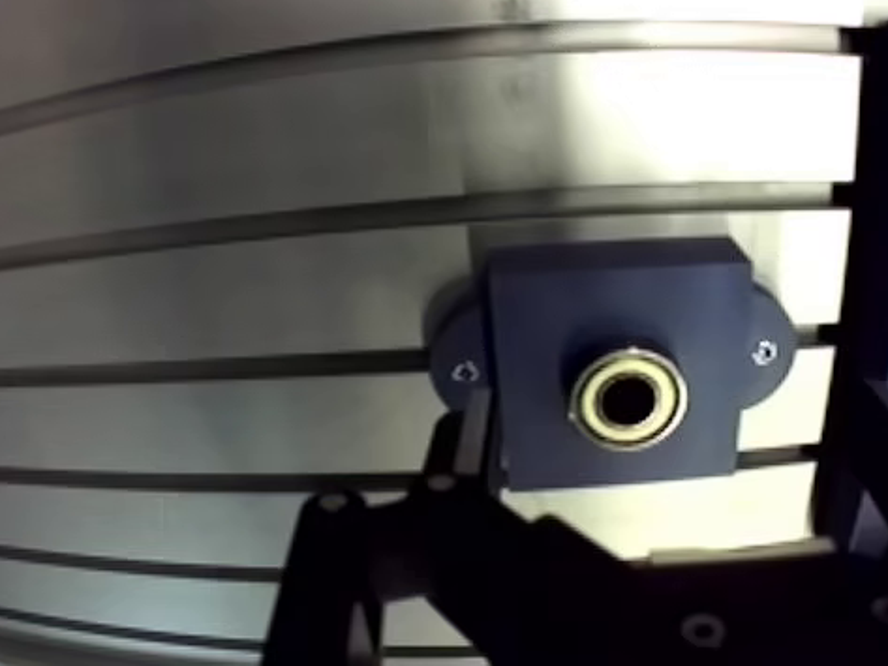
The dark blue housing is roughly 7.8 centimetres across.
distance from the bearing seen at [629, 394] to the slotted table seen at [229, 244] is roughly 13.5 centimetres
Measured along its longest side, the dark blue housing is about 11.8 centimetres.
